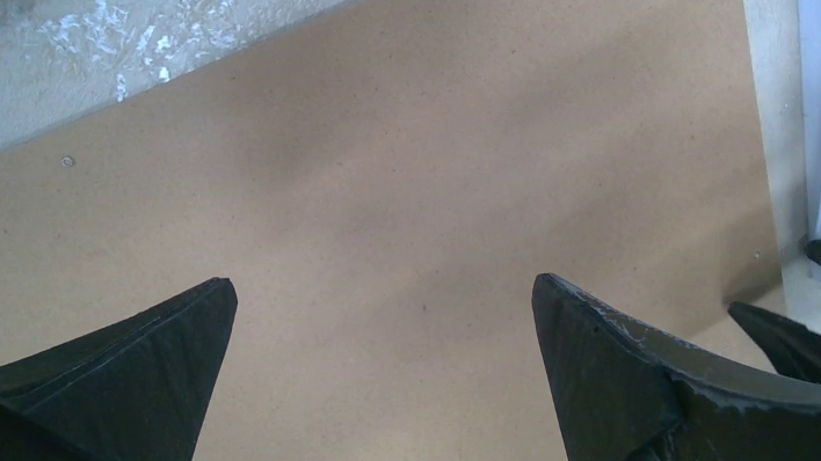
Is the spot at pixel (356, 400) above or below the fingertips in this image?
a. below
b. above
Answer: a. below
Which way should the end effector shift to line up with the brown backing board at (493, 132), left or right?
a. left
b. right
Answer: b. right
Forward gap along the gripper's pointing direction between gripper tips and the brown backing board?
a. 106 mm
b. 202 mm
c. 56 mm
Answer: a. 106 mm
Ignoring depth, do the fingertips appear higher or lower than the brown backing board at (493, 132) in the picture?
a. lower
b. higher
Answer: a. lower
